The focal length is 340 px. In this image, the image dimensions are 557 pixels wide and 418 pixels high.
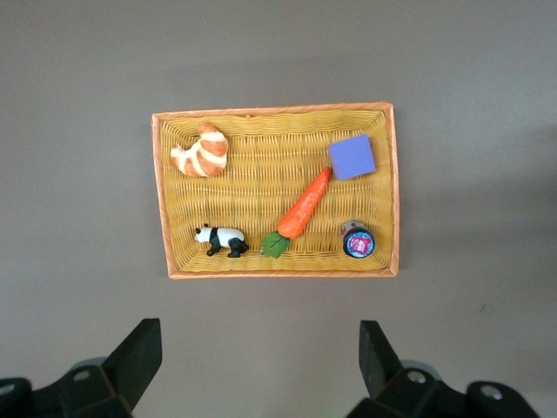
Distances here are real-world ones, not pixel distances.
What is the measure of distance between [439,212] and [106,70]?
66.3cm

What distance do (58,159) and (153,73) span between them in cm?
25.1

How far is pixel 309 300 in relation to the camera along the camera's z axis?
0.65m

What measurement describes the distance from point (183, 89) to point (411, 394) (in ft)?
2.05

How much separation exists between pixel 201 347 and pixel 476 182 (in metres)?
0.61

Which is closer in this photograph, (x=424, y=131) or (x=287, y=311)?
(x=424, y=131)

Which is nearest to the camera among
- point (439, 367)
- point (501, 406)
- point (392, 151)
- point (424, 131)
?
point (501, 406)

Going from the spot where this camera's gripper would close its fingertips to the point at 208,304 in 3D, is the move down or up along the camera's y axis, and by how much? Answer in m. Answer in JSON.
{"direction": "down", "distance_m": 0.118}

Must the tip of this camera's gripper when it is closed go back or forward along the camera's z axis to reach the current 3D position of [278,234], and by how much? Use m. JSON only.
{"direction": "forward", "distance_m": 0.437}

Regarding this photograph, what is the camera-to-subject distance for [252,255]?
24.50 inches

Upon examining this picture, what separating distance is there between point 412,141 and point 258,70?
0.30m

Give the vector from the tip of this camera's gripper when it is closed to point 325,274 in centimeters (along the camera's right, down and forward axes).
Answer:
(8.5, 4.2, 40.5)

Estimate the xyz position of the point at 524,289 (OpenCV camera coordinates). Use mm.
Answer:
(447, 141, 615)

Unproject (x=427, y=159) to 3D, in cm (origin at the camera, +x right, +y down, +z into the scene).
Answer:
(26.1, -9.4, 59.8)

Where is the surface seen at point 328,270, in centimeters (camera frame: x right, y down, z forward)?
(8.1, 9.8, 57.6)

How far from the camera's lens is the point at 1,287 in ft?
2.26

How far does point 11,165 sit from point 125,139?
23.9 cm

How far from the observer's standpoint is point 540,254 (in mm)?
605

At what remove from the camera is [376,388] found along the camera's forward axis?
0.12 metres

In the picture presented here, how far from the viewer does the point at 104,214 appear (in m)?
0.65

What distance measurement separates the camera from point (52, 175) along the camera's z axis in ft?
2.13

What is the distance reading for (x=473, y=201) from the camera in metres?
0.60

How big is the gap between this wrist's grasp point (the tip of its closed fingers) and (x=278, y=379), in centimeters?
57.5

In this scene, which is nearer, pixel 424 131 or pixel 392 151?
pixel 392 151

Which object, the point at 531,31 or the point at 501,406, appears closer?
the point at 501,406

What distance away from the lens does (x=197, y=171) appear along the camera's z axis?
0.58m

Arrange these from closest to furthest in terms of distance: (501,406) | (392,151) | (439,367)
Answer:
(501,406) → (392,151) → (439,367)
